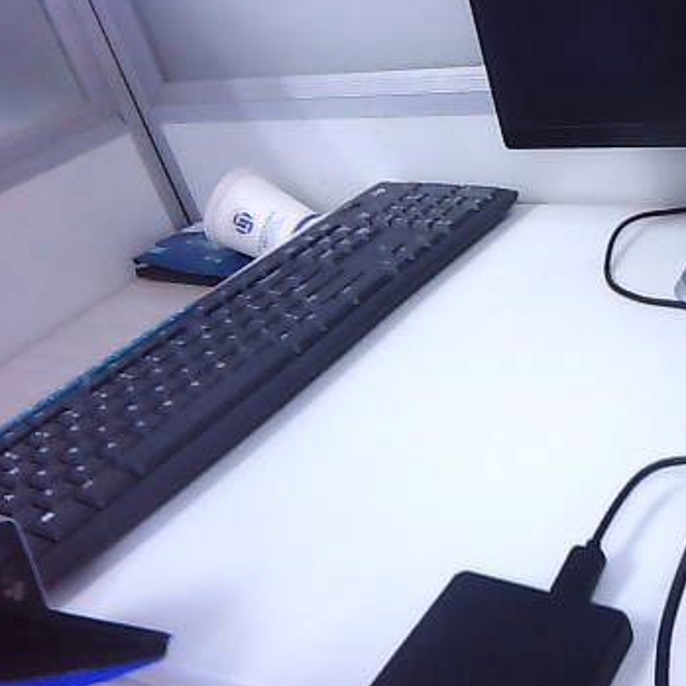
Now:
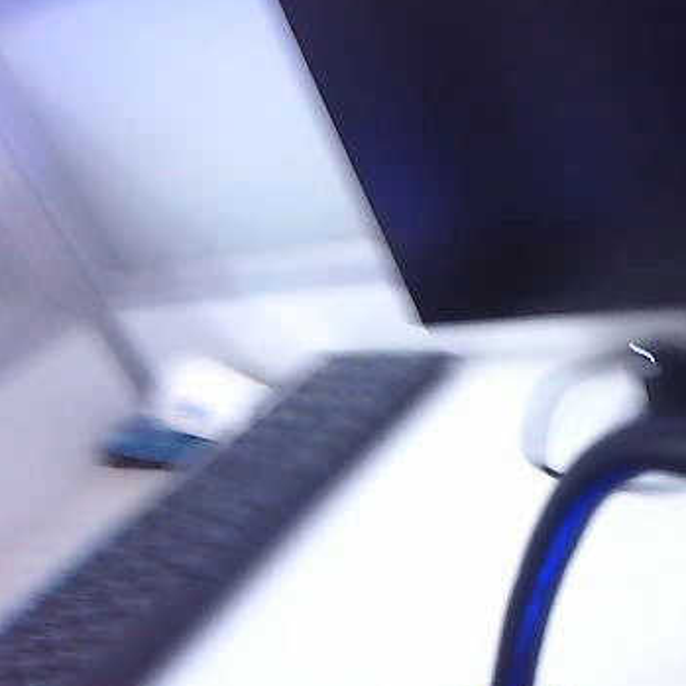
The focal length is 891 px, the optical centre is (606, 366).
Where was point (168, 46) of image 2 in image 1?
out of view
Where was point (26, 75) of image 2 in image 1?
out of view
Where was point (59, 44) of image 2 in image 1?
out of view
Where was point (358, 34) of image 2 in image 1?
out of view
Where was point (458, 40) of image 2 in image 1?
out of view
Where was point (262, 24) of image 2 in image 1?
out of view
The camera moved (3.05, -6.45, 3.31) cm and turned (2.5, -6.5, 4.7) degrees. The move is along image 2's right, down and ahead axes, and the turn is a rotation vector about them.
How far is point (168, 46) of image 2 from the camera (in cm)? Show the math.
Match in image 1: out of view, so can't triangulate
Estimated depth ≈ 66.7 cm
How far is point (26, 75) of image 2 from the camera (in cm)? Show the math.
Match in image 1: out of view, so can't triangulate
Estimated depth ≈ 74.2 cm
